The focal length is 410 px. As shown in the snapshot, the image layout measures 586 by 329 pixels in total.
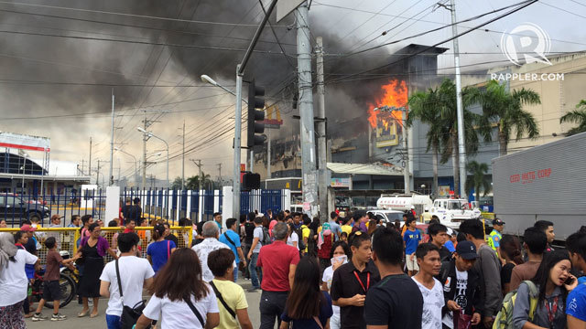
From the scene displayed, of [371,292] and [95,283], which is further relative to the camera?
[95,283]

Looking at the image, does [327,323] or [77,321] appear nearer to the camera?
[327,323]

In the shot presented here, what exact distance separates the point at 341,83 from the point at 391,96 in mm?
8950

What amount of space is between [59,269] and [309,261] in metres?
5.74

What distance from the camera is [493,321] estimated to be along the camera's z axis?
393 centimetres

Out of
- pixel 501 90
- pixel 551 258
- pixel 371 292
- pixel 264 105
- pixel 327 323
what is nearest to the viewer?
pixel 371 292

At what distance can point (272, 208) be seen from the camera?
52.2ft

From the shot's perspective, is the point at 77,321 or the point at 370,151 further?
the point at 370,151

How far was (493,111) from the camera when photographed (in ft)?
92.5

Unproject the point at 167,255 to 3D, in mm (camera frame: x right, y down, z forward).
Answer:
(-1768, 1279, 5695)

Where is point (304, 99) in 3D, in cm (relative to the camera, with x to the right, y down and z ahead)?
(35, -199, 1234)

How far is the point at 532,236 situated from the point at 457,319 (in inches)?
41.0

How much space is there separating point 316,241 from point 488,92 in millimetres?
23750

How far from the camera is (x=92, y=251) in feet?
21.6

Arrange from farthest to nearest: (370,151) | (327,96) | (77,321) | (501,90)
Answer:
1. (370,151)
2. (327,96)
3. (501,90)
4. (77,321)

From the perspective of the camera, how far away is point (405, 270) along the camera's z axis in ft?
26.6

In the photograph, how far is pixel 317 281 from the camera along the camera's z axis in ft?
10.5

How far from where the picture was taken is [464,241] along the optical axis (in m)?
4.04

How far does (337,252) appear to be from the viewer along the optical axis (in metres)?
4.40

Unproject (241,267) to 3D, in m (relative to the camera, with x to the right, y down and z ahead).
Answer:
(-1.17, 2.32, 9.14)

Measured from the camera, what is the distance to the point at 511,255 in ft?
13.9

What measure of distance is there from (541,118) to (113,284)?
144 feet

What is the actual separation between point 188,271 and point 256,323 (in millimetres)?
3957
